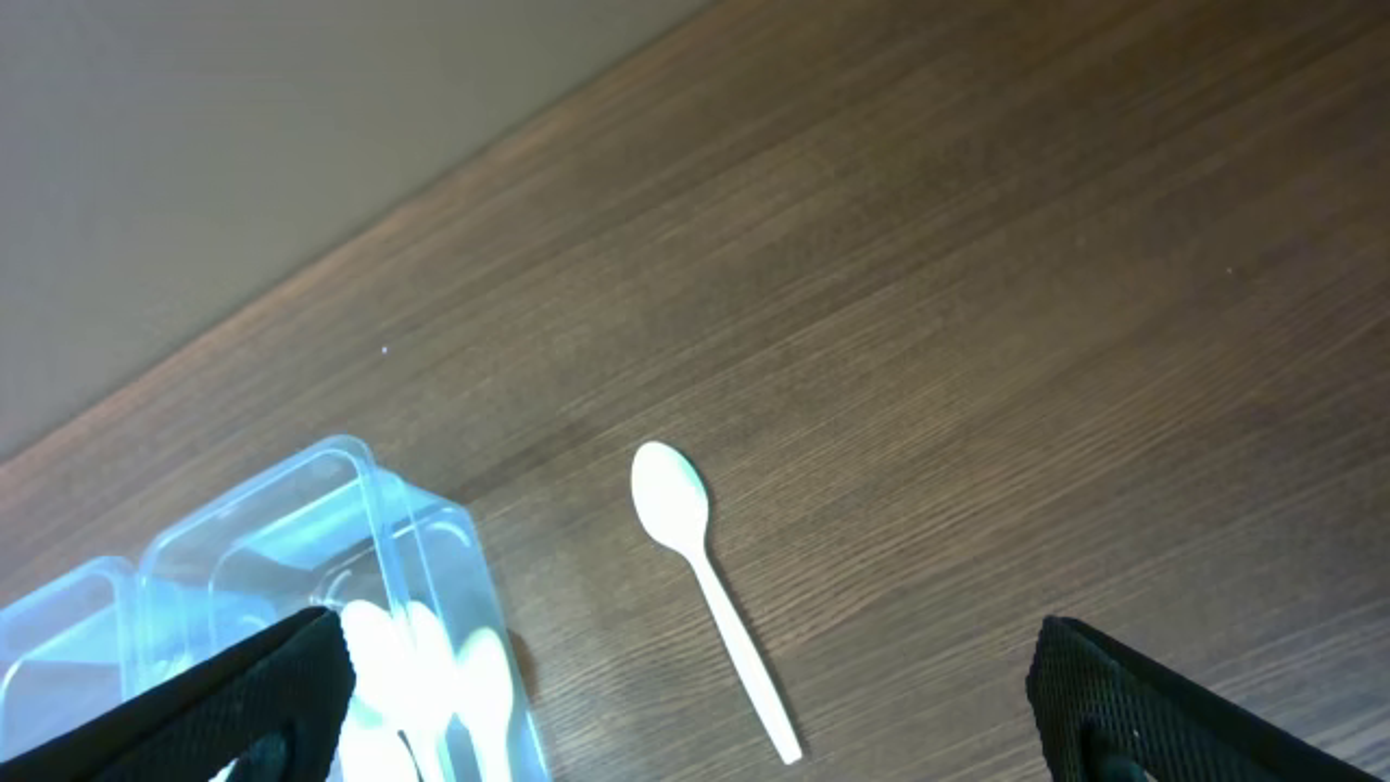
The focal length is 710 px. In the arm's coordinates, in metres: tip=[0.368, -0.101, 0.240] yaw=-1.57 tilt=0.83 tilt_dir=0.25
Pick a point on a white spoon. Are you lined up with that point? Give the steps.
White spoon: pixel (667, 489)
Spot straight below the gripper: (831, 658)
Gap right in the image ≈ -0.079 m
Gap up in the image ≈ 0.083 m
Image right, in the arm's axes = (cos(yaw), sin(yaw)) = (cos(-1.57), sin(-1.57)) = (0.001, -1.000)
Image up, in the arm's axes = (-sin(yaw), cos(yaw)) = (1.000, 0.001)
Move = gap right · image right + gap up · image up = -0.079 · (0.001, -1.000) + 0.083 · (1.000, 0.001) = (0.083, 0.079) m
Goal = tip + move = (0.368, -0.101) + (0.083, 0.079) = (0.451, -0.022) m
Distance to move = √(0.083² + 0.079²) = 0.115 m
Lined up (within 0.02 m)? 0.115 ≥ 0.02, so no
